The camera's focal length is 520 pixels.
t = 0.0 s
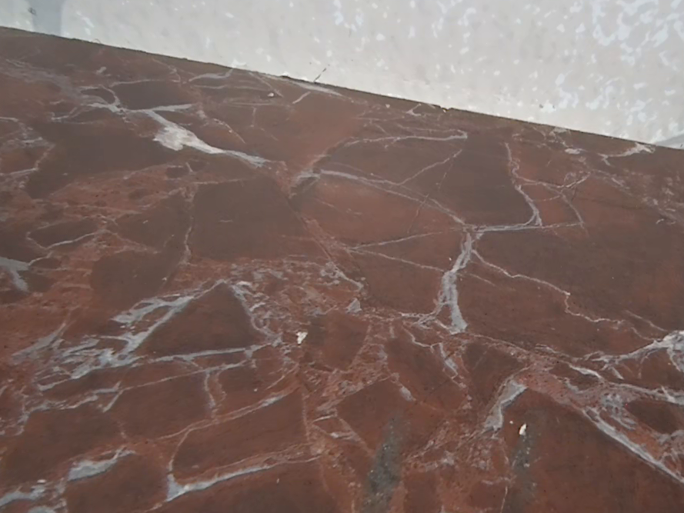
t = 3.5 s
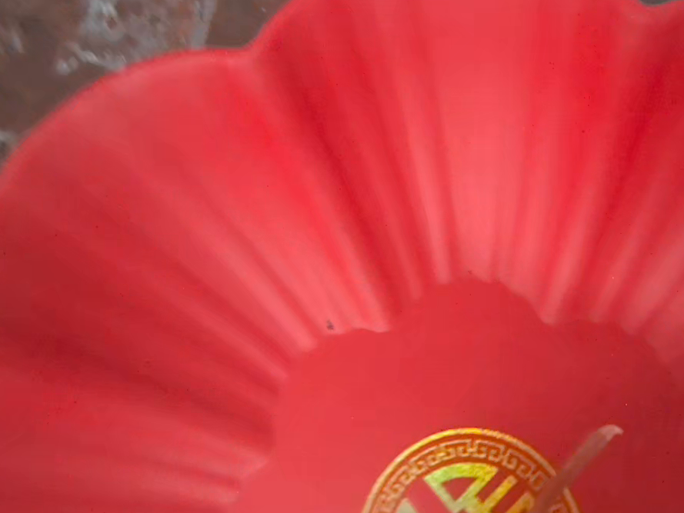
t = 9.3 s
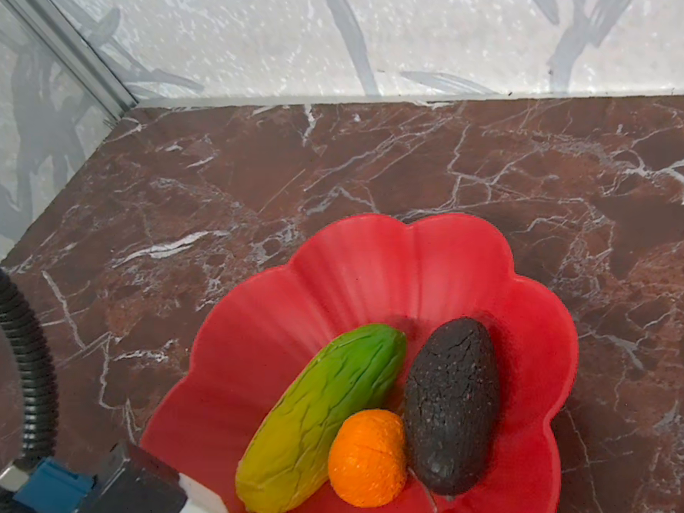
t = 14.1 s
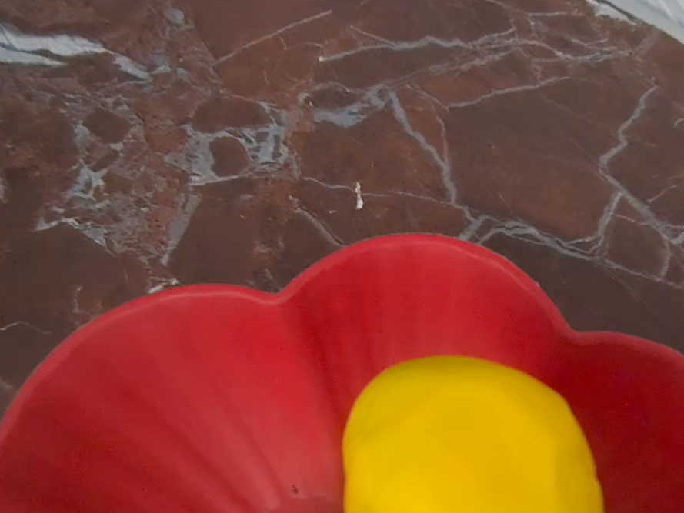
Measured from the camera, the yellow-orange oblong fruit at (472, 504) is 0.066 m away.
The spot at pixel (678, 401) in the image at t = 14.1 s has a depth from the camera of 0.126 m.
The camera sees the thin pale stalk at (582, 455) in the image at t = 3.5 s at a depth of 0.118 m.
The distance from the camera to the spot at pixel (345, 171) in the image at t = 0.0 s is 0.337 m.
